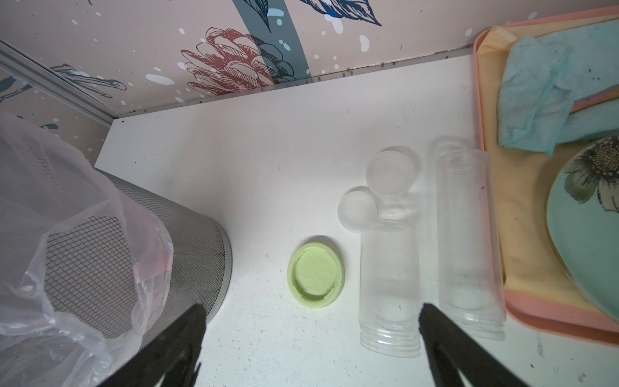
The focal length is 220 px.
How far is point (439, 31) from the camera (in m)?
0.358
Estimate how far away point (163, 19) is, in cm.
39.6
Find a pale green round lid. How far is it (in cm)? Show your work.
Pixel: (316, 271)
Edge pixels: (287, 275), (345, 275)
Apparent size = 345 - 287 = 58 px
True size ≈ 8.1 cm
Distance from the camera = focal length * true size / apparent size = 220 * 8.1 / 58 = 30.7 cm
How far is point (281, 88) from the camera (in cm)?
47.3
